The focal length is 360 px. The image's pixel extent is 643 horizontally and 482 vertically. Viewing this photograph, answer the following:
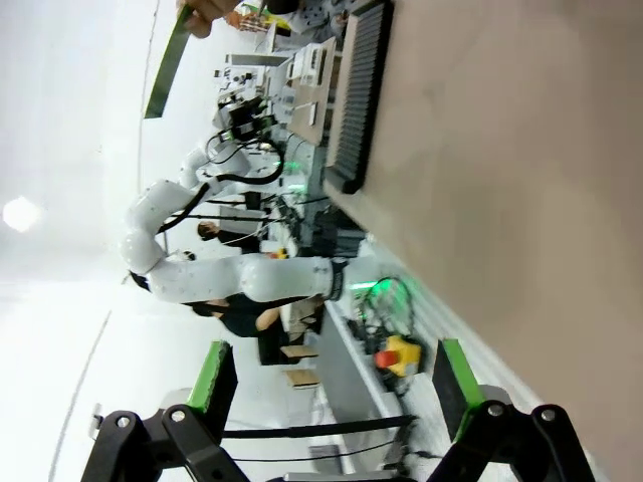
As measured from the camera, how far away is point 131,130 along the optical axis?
4144 mm

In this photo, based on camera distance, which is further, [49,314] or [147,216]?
[49,314]

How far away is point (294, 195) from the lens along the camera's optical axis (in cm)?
207.8

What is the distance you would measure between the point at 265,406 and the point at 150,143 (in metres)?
3.62

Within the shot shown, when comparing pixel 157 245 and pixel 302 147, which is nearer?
pixel 157 245

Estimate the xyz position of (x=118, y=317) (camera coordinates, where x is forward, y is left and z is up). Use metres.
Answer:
(3.643, 2.351, -0.801)

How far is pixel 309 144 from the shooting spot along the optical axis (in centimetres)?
204.8

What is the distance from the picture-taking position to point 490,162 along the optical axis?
406 millimetres

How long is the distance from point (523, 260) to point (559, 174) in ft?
0.33

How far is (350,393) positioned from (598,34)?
1.08 meters

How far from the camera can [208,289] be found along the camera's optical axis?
92.4 centimetres

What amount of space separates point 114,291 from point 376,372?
425.7cm

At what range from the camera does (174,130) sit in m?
4.35

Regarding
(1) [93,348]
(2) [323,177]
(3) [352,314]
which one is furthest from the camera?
(1) [93,348]

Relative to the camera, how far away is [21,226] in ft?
8.97

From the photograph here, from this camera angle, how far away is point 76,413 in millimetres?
2305

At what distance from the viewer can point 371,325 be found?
1.01m

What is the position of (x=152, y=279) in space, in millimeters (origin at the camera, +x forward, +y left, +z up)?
(882, 451, -84)

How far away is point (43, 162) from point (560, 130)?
18.241ft

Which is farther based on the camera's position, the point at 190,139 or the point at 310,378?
the point at 190,139

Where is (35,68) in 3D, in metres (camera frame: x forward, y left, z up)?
(3.298, 3.873, 2.417)

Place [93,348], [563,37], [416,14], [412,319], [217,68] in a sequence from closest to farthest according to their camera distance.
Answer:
[563,37], [416,14], [412,319], [93,348], [217,68]

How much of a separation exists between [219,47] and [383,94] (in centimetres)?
431.1
